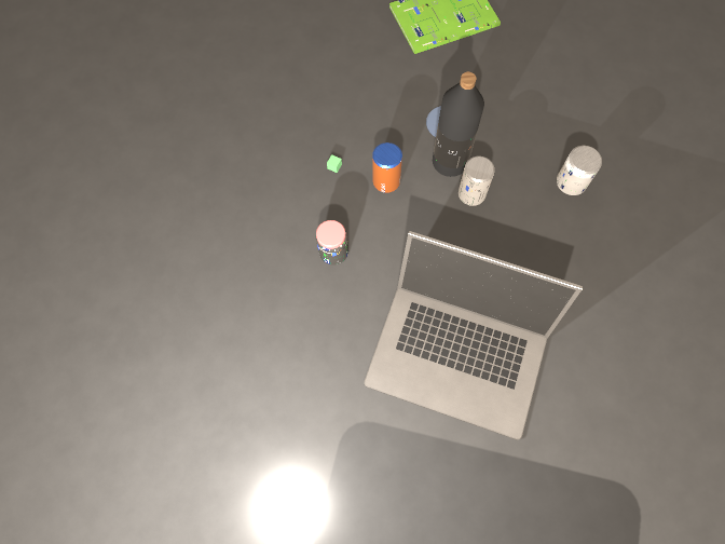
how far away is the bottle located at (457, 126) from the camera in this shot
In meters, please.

1.26 meters

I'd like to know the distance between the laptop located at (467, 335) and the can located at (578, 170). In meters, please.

0.44 meters

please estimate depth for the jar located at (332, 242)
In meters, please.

1.29 meters

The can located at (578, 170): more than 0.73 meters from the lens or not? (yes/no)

yes

